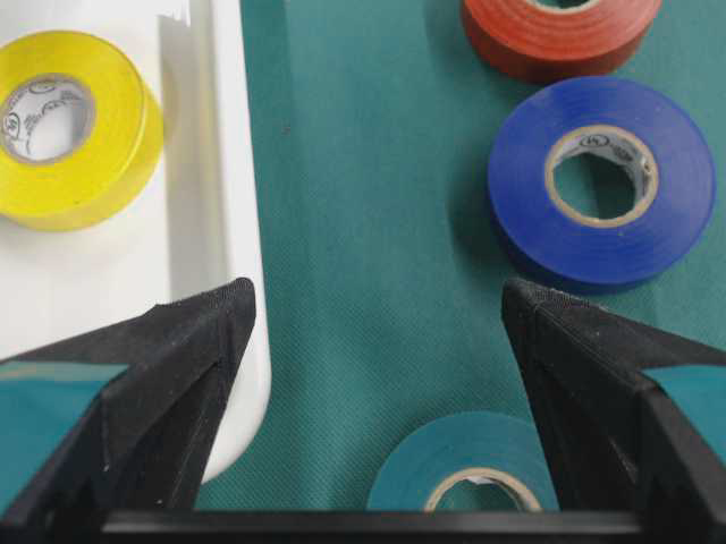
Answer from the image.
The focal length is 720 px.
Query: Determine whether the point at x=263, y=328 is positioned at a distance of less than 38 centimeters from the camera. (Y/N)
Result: Y.
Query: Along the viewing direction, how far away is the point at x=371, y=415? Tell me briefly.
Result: The distance between the lens and the point at x=371, y=415 is 25 centimeters.
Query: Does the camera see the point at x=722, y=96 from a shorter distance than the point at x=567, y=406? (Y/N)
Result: N.
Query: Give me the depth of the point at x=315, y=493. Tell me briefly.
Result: From where the picture was taken, the point at x=315, y=493 is about 24 centimeters away.
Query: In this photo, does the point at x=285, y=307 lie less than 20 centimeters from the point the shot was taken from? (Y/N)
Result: N.
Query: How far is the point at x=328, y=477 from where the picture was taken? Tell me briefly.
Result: The point at x=328, y=477 is at a depth of 24 centimeters.
